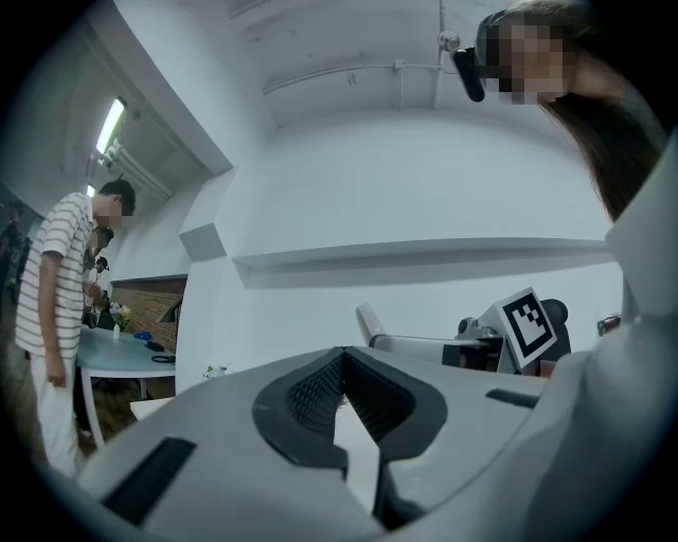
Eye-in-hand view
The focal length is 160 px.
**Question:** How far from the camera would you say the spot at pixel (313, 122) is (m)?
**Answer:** Approximately 1.332 m.

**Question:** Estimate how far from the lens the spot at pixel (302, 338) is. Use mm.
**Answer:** Looks like 760 mm.

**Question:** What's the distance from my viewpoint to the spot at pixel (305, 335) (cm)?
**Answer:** Around 76.2 cm.

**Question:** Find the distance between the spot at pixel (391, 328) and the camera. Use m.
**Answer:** Roughly 0.693 m.

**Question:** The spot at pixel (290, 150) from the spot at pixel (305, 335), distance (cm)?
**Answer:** Around 142.8 cm.

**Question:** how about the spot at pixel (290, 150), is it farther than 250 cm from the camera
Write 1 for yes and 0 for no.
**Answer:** 0

